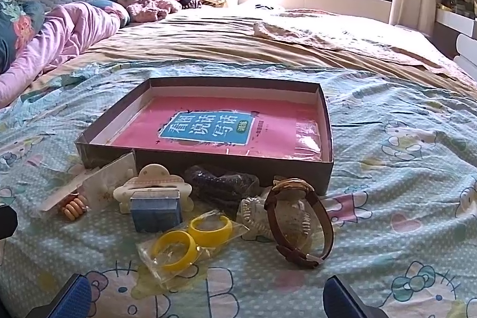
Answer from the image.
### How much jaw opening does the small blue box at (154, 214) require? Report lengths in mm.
45 mm.

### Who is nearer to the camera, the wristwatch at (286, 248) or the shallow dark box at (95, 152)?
The wristwatch.

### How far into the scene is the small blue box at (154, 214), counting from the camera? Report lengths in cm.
24.5 cm.

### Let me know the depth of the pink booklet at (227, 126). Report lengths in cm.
38.6 cm.

